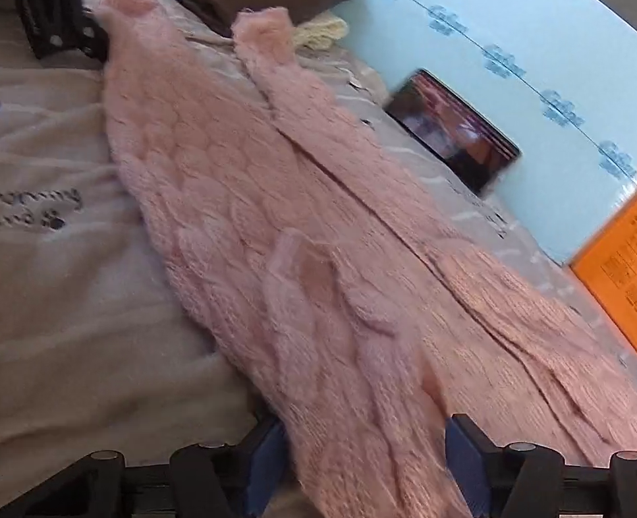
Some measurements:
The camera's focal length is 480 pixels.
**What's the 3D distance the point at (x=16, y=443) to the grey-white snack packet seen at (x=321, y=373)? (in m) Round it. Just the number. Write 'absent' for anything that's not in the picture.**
absent

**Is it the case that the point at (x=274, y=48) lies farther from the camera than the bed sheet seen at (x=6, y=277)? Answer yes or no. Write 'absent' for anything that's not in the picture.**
Yes.

